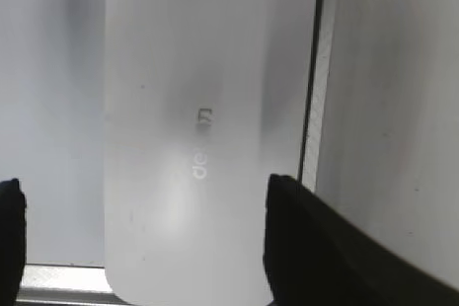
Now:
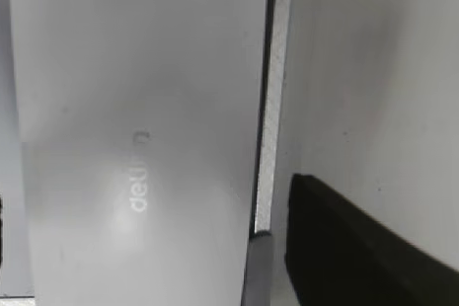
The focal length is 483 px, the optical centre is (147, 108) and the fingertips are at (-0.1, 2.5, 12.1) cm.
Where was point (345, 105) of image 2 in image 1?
[386, 105]
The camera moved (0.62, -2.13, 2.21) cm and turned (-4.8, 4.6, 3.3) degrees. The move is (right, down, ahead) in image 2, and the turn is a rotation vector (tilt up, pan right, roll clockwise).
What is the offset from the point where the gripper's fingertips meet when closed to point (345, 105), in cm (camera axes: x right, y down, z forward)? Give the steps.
In image 1: (386, 105)
Lens distortion: small
Without the rotation = (386, 105) rotated by (4.8, -4.6, -3.3) degrees = (339, 53)
Disparity in y = 53 - 105 = -52 px
Pixels from centre = 53 - 108 = -55 px
Depth = (focal length * move down - pixels from centre * move ahead) / disparity = (483 * (-2.13) - (-55) * 2.21) / (-52) = (-1028.79 - (-121.55)) / (-52) = -907.24 / (-52) = 17.4 cm
Right of the camera = (x - centre x) * depth / focal length = (345 - 147) * 17.4 / 483 = 7.1 cm
Down from the camera = (y - centre y) * depth / focal length = (105 - 108) * 17.4 / 483 = -0.1 cm
Offset = (right, down, depth) - fingertips = (7.1, -0.1, 17.4) - (-0.1, 2.5, 12.1) = (7.2, -2.6, 5.3) cm
Is that point where the fingertips would close? no
